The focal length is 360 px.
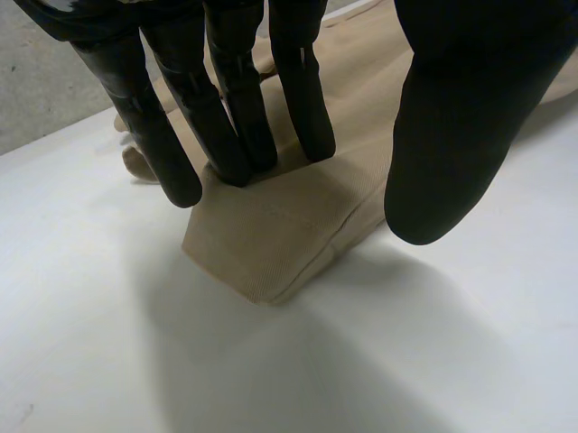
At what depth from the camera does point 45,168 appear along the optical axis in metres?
0.47

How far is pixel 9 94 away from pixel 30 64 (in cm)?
5.4

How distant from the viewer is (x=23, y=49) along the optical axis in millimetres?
517

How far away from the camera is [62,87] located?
0.56 m

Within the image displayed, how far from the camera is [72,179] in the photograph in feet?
1.43

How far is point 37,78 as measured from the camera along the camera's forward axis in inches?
21.14

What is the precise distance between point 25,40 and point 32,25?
0.02m

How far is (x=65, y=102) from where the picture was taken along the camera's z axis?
22.30 inches

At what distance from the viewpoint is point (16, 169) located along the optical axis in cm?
48.8

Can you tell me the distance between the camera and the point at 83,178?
43.0 centimetres

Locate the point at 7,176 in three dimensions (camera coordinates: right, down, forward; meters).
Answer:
(-0.383, -0.059, 0.476)

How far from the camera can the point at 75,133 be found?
1.776 feet

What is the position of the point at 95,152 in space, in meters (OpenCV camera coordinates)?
(-0.263, -0.090, 0.476)

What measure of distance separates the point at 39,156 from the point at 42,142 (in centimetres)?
4.9

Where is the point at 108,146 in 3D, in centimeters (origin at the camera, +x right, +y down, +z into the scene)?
(-24.8, -10.0, 48.2)
